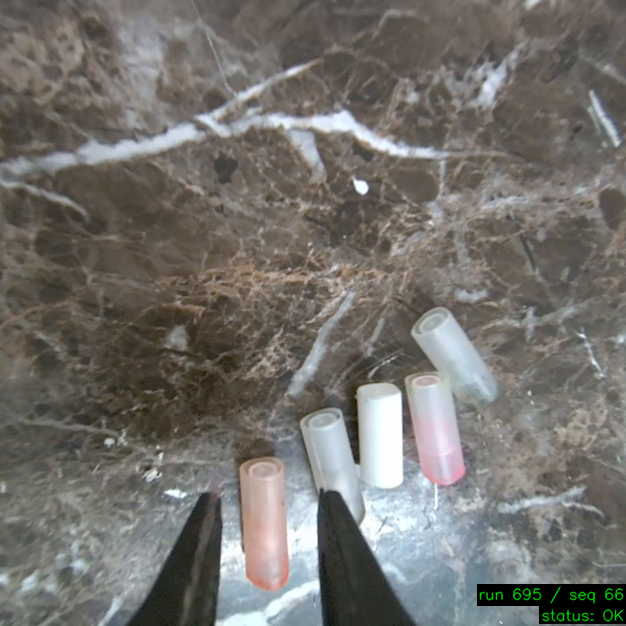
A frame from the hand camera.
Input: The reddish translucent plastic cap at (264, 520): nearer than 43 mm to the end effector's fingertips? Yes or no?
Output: yes
